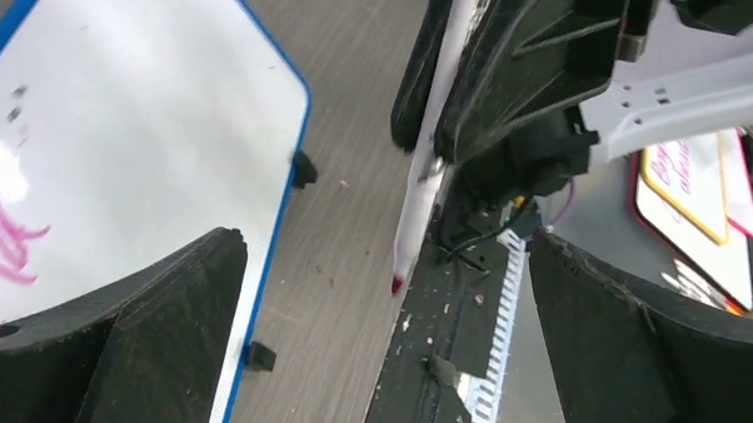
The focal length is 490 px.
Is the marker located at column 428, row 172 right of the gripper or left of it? right
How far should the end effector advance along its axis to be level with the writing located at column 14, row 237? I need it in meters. 0.030
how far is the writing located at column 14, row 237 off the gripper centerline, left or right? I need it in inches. left 6.1
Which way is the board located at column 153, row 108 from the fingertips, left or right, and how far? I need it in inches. left 5.2
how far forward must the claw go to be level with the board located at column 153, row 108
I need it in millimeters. 126
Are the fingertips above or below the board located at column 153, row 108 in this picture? below
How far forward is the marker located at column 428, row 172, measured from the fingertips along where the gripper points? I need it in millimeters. 11
